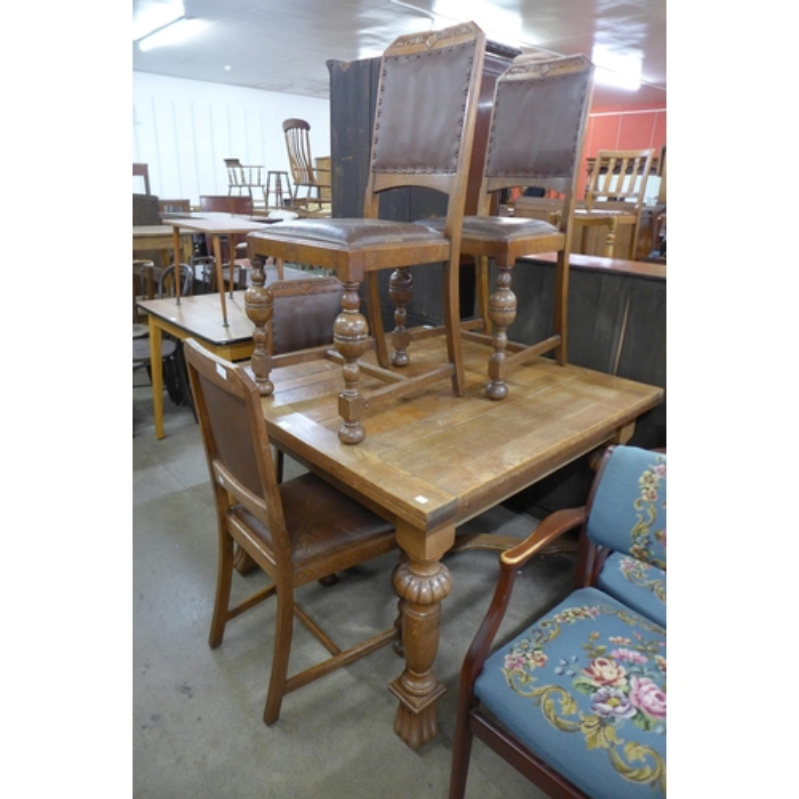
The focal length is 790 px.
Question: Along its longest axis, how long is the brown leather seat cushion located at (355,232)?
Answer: 45 centimetres

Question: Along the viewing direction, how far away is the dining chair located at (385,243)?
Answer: 205 centimetres

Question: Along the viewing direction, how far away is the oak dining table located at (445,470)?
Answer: 201 centimetres

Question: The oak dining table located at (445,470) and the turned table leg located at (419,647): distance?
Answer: 45 centimetres

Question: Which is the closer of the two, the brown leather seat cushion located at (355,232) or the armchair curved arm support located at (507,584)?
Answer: the armchair curved arm support

